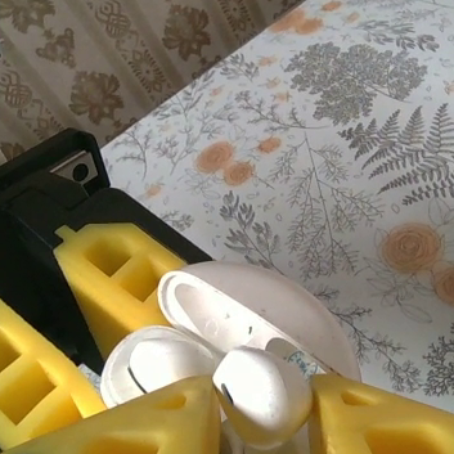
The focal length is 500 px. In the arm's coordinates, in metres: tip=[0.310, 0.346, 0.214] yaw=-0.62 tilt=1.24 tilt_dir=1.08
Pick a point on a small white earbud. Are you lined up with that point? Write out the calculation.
Small white earbud: at (266, 395)
Going straight down, the gripper lands at: (263, 399)
Gap right in the image ≈ 0.007 m
Gap up in the image ≈ -0.006 m
Image right, in the arm's axes = (cos(yaw), sin(yaw)) = (cos(-0.62), sin(-0.62)) = (0.814, -0.581)
Image up, in the arm's axes = (-sin(yaw), cos(yaw)) = (0.581, 0.814)
Move = gap right × image right + gap up × image up = 0.007 × (0.814, -0.581) + (-0.006) × (0.581, 0.814) = (0.002, -0.009) m
New position = tip + move = (0.310, 0.346) + (0.002, -0.009) = (0.312, 0.337) m
Length of the move = √(0.002² + (-0.009)²) = 0.009 m
Lined up (within 0.02 m)? 0.009 < 0.02, so yes
